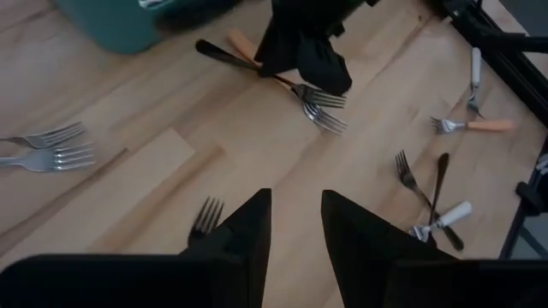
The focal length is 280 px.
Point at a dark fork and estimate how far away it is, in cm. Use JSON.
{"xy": [408, 180], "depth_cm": 40.7}
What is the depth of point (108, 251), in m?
0.271
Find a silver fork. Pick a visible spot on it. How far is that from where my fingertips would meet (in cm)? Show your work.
Where the fingertips would meet: at (301, 205), depth ≈ 11.0 cm
Silver fork: at (57, 158), depth ≈ 27.6 cm
Forward = object depth - fingertip depth = 27.6 - 11.0 = 16.6 cm
Right of the fingertips ≈ -22.9 cm
Down from the fingertips ≈ -1.7 cm
Distance = √(forward² + right² + down²) = √(16.6² + (-22.9)² + (-1.7)²) = 28.3 cm
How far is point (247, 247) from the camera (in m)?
0.061
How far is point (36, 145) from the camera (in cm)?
27.3
